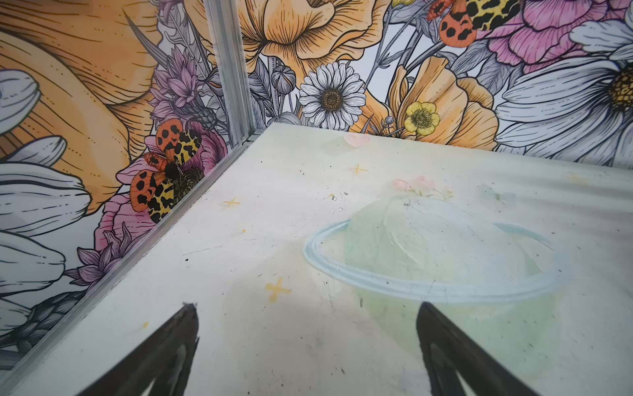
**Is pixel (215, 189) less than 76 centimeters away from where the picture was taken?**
yes

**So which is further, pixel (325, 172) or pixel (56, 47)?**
pixel (325, 172)

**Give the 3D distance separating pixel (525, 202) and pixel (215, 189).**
43 centimeters

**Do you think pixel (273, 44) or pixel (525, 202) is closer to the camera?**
pixel (525, 202)

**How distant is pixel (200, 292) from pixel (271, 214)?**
11 centimeters

